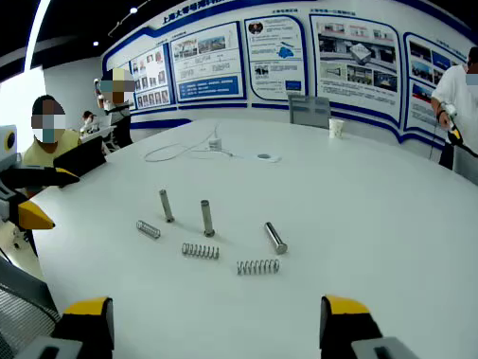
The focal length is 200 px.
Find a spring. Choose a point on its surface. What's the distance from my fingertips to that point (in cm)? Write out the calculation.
Where the fingertips would meet: pixel (223, 297), depth ≈ 12.5 cm
Spring: pixel (204, 251), depth ≈ 26.1 cm
Ahead = object depth − fingertip depth = 26.1 − 12.5 = 13.6 cm
Right of the fingertips ≈ -2.1 cm
Down from the fingertips ≈ -0.1 cm
Straight-line distance = √(ahead² + right² + down²) = √(13.6² + (-2.1)² + (-0.1)²) = 13.8 cm
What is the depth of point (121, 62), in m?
2.90
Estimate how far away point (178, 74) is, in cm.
246.7
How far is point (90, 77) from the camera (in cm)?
318.0
